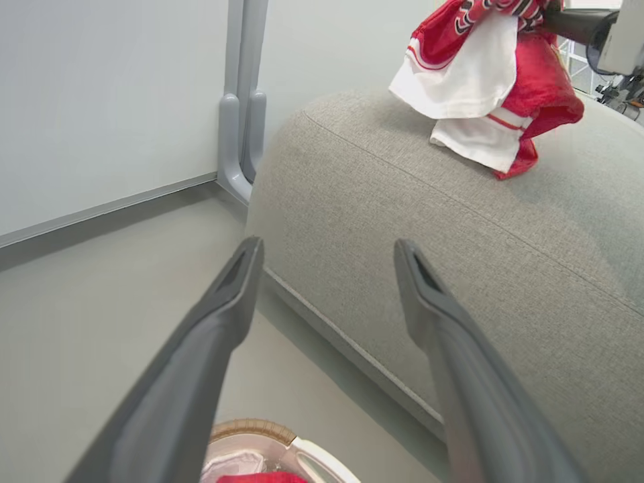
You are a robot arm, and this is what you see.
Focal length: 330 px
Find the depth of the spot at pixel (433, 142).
13.3 in.
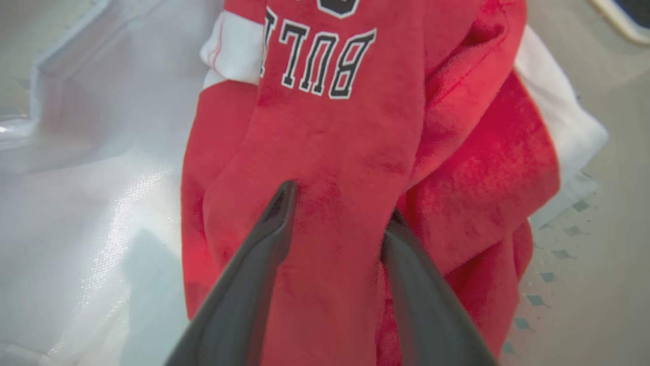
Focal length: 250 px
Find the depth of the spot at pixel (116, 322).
5.4 in.
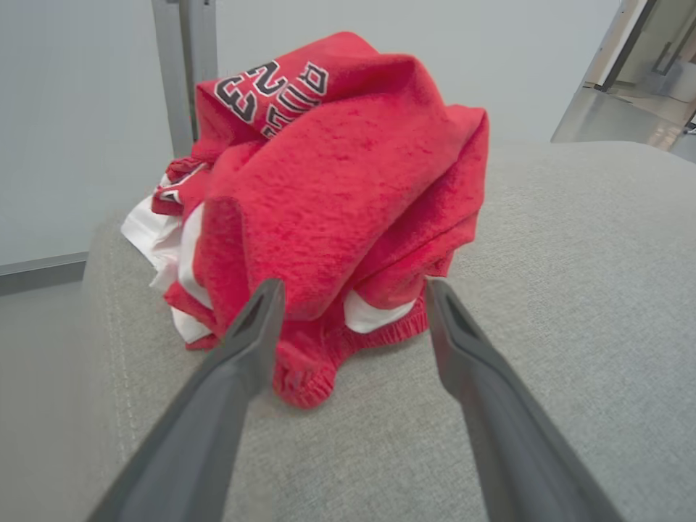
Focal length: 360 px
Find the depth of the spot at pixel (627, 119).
106.9 in.
